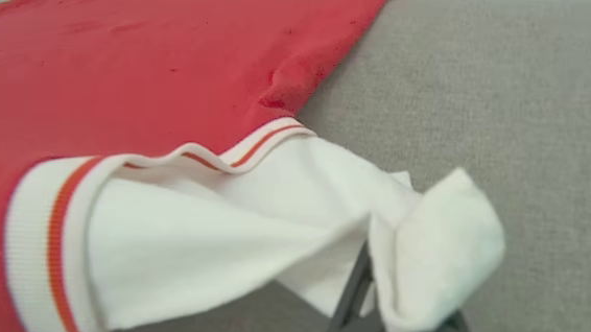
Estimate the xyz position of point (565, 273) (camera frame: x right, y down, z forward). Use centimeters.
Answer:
(10.2, 4.0, 17.7)

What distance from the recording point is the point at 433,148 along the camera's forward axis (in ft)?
0.774

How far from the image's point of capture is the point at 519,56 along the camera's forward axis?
0.904ft

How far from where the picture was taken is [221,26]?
349 millimetres

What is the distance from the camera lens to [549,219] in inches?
7.63

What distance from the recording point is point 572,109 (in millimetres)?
235

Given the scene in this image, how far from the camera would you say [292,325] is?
0.191 m

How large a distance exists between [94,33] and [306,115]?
0.172 meters

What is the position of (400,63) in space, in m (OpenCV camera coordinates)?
(0.060, -0.059, 0.293)

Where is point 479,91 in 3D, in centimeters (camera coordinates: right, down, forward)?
(9.6, -4.0, 26.0)

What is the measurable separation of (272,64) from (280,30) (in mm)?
38

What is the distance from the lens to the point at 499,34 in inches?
11.69

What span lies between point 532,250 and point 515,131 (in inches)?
2.73

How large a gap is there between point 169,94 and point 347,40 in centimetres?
10.6

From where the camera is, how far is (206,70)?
1.018ft

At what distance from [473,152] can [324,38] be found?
129 mm

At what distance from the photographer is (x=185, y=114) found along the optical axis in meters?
0.281
